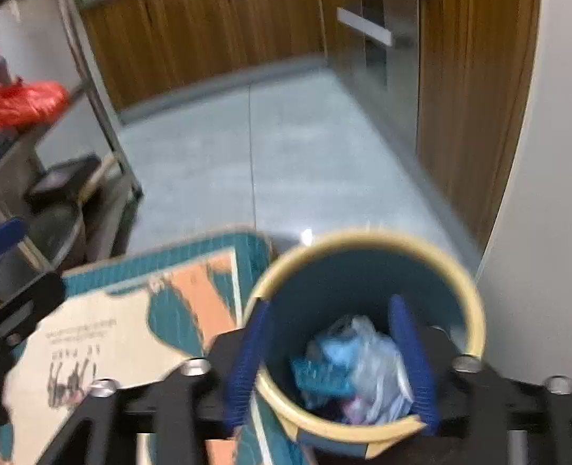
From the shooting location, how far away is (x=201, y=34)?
1.357 m

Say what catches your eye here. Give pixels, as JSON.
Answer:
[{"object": "metal shelf rack", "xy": [76, 47]}, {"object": "red bag", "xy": [16, 107]}]

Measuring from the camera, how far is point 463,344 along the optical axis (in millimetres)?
294

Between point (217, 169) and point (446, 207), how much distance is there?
0.744 m

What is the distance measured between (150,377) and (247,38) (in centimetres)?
154.5

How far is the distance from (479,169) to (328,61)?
1316 mm

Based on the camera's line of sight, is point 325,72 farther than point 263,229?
Yes

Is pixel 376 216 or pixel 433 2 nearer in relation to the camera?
pixel 433 2

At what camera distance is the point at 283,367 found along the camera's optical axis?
15.59 inches

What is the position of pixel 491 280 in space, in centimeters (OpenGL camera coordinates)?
(23.5, -5.8, -32.0)

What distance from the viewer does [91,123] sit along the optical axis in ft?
4.329

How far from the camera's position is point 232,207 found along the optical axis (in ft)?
3.014

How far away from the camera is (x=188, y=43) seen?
1384 mm

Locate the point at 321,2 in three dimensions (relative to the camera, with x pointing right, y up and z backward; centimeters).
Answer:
(13.1, 109.3, -127.3)

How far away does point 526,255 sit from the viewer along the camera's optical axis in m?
0.247

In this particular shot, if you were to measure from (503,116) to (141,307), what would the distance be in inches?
23.04

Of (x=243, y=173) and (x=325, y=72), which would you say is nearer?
(x=243, y=173)

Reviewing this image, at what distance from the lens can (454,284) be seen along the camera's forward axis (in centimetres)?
32.6
